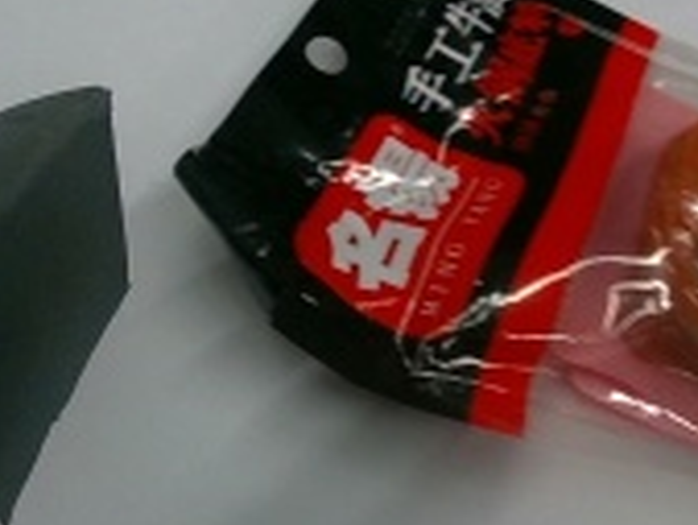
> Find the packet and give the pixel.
(493, 262)
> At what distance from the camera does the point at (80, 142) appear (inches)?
3.5 in.
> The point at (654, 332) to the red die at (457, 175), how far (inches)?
The camera can't see the red die from here.
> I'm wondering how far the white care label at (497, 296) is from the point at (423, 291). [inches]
I don't see a white care label.
